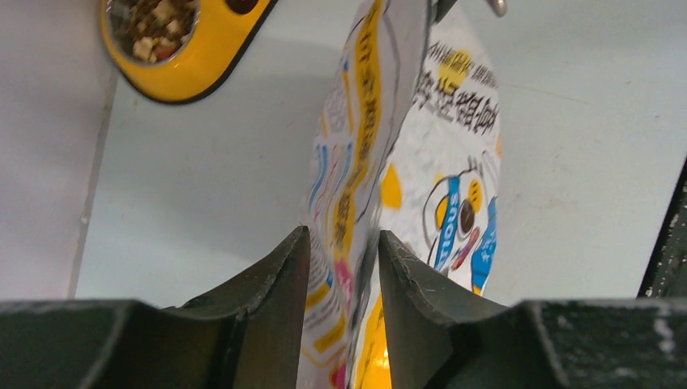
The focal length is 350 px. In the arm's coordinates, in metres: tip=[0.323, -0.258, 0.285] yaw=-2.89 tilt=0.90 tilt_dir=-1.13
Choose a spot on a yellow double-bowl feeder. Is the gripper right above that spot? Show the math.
Yellow double-bowl feeder: at (177, 40)
Spot straight below the gripper: (397, 209)
Error right in the image ≈ -0.275 m
Error up in the image ≈ 0.215 m
Image right, in the arm's axes = (cos(yaw), sin(yaw)) = (cos(-2.89), sin(-2.89)) = (-0.969, -0.249)
Image up, in the arm's axes = (-sin(yaw), cos(yaw)) = (0.249, -0.969)
Move = error right * image right + error up * image up = -0.275 * (-0.969, -0.249) + 0.215 * (0.249, -0.969) = (0.320, -0.140) m
New position = tip + move = (0.323, -0.258) + (0.320, -0.140) = (0.643, -0.398) m
Length of the move = sqrt(0.320^2 + (-0.140)^2) = 0.349 m
Lined up (within 0.02 m)? 0.349 >= 0.02, so no
